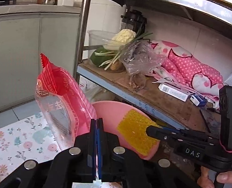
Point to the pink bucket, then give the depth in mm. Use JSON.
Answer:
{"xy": [111, 112], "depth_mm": 454}

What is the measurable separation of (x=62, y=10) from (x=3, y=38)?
47.6 centimetres

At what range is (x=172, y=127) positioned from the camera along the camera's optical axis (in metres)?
0.482

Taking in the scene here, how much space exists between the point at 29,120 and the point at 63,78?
259 millimetres

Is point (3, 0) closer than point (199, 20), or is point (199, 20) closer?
point (199, 20)

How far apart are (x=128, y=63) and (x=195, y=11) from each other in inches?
12.96

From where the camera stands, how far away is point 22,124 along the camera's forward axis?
0.995 ft

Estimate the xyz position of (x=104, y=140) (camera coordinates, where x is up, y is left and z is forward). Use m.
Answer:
(-0.032, 0.007, 0.095)

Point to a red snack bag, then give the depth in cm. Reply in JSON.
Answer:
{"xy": [60, 101], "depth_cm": 14.5}

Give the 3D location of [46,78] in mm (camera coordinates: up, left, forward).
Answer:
(16, 72, 138)

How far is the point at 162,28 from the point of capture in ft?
2.445

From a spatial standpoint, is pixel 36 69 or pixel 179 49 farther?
pixel 36 69

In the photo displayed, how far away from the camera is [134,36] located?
604mm

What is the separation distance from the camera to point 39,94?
0.467 feet

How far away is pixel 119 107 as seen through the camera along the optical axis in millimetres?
450

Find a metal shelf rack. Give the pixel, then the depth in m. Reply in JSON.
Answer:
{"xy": [144, 87], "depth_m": 0.568}

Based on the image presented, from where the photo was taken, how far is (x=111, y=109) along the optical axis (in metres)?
0.448

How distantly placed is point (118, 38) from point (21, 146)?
551mm

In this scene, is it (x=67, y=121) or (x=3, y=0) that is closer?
(x=67, y=121)

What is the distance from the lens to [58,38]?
995mm
